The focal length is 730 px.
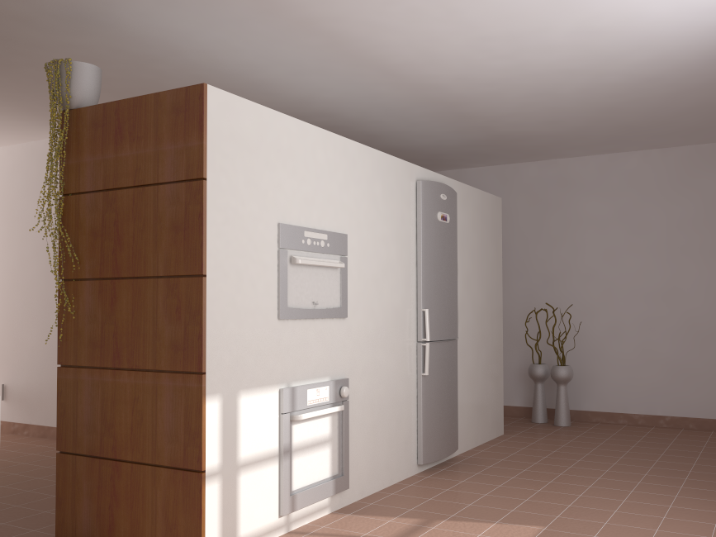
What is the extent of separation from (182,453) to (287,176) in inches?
54.1

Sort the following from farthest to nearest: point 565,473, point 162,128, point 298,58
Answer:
point 565,473, point 298,58, point 162,128

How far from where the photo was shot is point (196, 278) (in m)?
3.04

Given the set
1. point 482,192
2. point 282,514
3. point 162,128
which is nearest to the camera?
point 162,128

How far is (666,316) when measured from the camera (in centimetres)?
648

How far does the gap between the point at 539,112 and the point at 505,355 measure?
107 inches

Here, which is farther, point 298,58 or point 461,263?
point 461,263

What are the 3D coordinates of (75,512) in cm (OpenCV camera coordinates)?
(-129, 111, 335)

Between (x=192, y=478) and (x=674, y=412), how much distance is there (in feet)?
16.1

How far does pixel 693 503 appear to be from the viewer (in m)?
3.91

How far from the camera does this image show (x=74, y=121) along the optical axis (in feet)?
11.4

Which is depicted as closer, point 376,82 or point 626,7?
point 626,7

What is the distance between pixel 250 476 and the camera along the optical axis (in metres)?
3.24

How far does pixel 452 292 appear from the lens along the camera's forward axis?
200 inches

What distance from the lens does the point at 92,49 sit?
13.5 feet

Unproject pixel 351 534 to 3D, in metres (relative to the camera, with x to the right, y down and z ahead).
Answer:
(-0.03, 1.25, 3.42)

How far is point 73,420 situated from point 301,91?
257 cm

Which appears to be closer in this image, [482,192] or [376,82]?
[376,82]

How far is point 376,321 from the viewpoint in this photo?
4.27 m

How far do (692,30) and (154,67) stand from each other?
3.01 metres

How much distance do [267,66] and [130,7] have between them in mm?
1011

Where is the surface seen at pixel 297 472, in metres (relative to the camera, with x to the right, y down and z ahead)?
(-0.29, 0.99, 3.53)

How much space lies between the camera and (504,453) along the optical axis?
5292 mm
